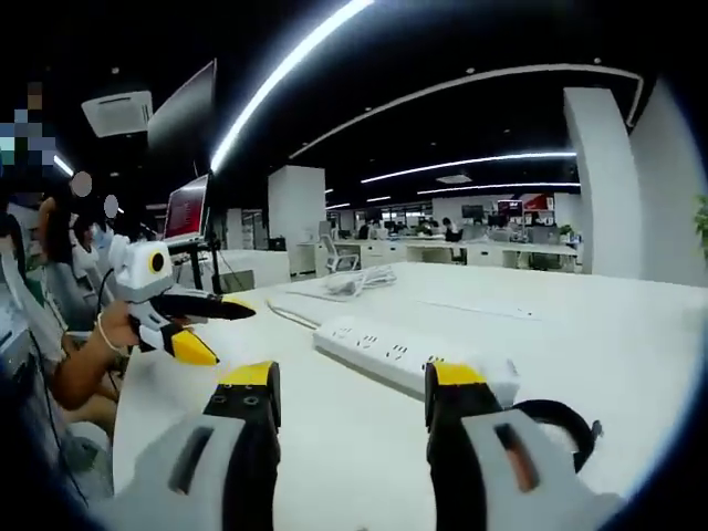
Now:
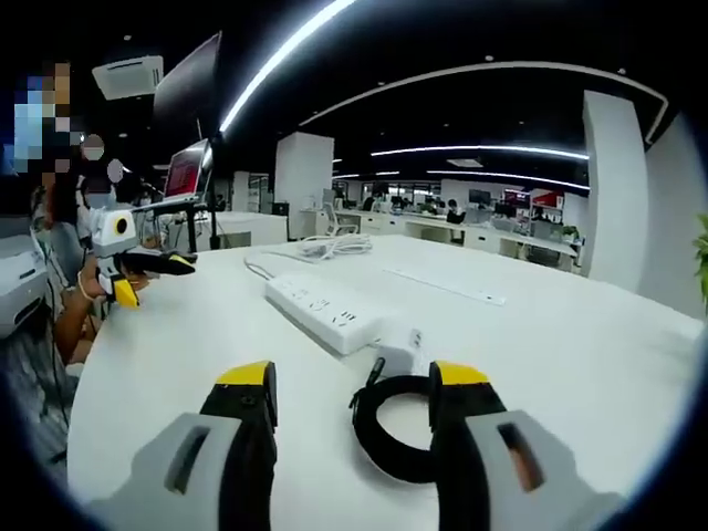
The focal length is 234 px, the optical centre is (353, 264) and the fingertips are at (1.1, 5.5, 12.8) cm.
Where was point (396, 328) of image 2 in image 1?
[490, 363]
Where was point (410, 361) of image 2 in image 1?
[514, 392]
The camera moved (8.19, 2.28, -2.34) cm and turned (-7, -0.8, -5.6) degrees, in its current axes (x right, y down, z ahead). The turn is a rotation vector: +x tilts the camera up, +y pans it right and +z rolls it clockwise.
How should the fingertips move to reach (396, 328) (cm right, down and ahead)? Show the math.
Match in image 1: (490, 363)
Lens distortion: too large to triangulate
Depth by eye ≈ 21.1 cm
Right of the camera ≈ 4.1 cm
Down from the camera ≈ 6.0 cm
From the fingertips = (right, down, depth) - fingertips = (4.1, 6.0, 21.1) - (1.1, 5.5, 12.8) = (3.0, 0.5, 8.3) cm
Between the fingers? no
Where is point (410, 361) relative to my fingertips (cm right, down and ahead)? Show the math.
Match in image 1: (514, 392)
Lens distortion: too large to triangulate
Depth by eye ≈ 17.7 cm
Right of the camera ≈ 4.8 cm
Down from the camera ≈ 8.0 cm
From the fingertips = (right, down, depth) - fingertips = (4.8, 8.0, 17.7) - (1.1, 5.5, 12.8) = (3.7, 2.5, 4.9) cm
Between the fingers? no
